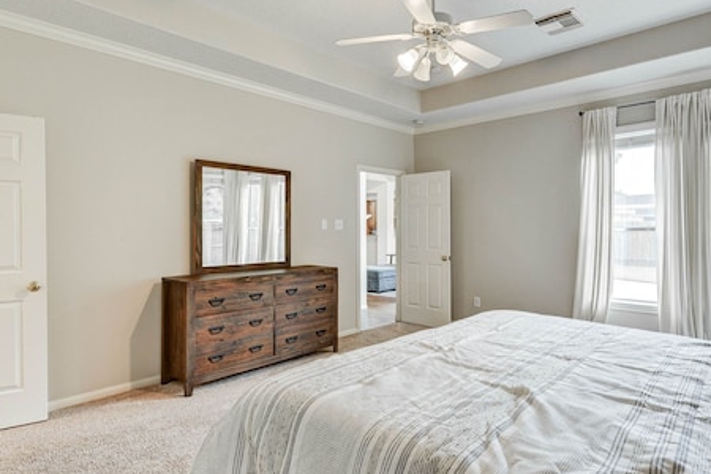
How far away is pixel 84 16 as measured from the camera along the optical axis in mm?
3175

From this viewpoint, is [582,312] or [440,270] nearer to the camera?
[582,312]

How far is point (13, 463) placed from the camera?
104 inches

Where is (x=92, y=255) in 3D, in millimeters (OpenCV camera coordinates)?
(-1949, 138, 3587)

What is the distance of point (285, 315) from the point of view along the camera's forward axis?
4.18m

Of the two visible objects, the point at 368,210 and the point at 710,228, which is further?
the point at 368,210

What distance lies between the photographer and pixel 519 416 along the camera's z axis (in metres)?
1.35

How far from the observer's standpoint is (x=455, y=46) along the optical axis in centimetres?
288

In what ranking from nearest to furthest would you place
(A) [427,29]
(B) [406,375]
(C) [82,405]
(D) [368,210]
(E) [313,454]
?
(E) [313,454] → (B) [406,375] → (A) [427,29] → (C) [82,405] → (D) [368,210]

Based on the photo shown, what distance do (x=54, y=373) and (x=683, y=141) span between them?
537 centimetres

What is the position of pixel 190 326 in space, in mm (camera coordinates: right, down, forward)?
(-1243, 688, 3577)

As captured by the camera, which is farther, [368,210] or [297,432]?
[368,210]

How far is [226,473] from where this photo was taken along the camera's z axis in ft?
5.36

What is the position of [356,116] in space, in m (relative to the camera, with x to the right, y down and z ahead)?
(0.04, -1.44, 5.33)

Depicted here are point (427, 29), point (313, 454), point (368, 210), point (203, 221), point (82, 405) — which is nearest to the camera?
point (313, 454)

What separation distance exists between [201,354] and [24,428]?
3.61 ft

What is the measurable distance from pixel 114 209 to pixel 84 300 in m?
0.72

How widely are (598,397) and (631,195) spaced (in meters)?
3.44

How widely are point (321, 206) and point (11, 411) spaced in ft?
10.0

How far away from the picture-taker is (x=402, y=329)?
5604mm

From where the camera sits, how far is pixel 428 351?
81.8 inches

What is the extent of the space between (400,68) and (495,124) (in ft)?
7.88

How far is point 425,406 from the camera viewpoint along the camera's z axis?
4.75 ft
